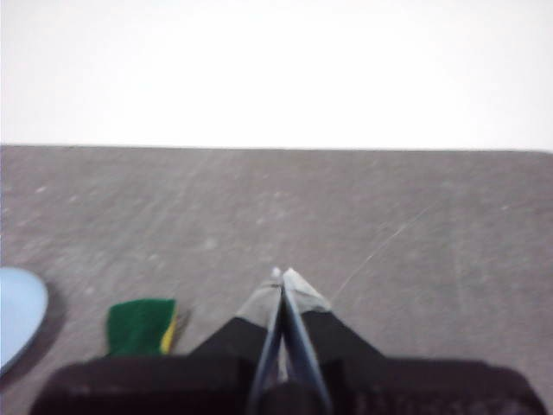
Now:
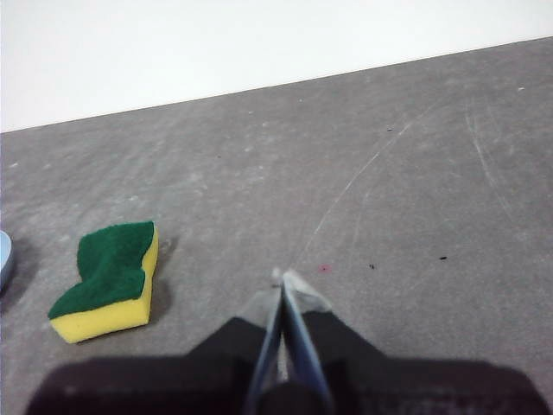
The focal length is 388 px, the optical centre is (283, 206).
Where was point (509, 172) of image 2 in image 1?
[479, 301]
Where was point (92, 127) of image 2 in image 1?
[116, 160]
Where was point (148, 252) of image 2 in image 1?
[167, 331]
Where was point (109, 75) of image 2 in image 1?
[139, 114]
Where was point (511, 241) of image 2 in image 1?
hidden
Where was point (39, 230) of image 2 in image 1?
[66, 275]
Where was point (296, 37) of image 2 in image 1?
[316, 112]
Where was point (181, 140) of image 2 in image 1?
[199, 196]
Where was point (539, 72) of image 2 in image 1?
[524, 191]
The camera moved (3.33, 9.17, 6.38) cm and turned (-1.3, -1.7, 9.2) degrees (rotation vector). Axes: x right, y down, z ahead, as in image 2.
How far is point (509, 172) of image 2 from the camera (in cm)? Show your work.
In image 1: (479, 301)
Lens distortion: small
With the camera's turn undone = (479, 301) rotated by (1.3, 1.7, -9.2) degrees = (505, 259)
Shift in y = 259 - 172 = 87 px
Pixels from centre = 259 - 206 = 53 px
Depth = (focal length * move down - pixels from centre * move ahead) / shift = (388 * 9.17 - 53 * 6.38) / 87 = (3557.96 - 338.14) / 87 = 3219.82 / 87 = 37.0 cm
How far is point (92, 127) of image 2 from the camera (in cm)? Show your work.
In image 1: (116, 160)
Lens distortion: small
With the camera's turn undone = (116, 160) rotated by (1.3, 1.7, -9.2) degrees = (123, 178)
Shift in y = 178 - 127 = 51 px
Pixels from centre = 178 - 206 = -28 px
Depth = (focal length * move down - pixels from centre * move ahead) / shift = (388 * 9.17 - (-28) * 6.38) / 51 = (3557.96 - (-178.64)) / 51 = 3736.6 / 51 = 73.3 cm
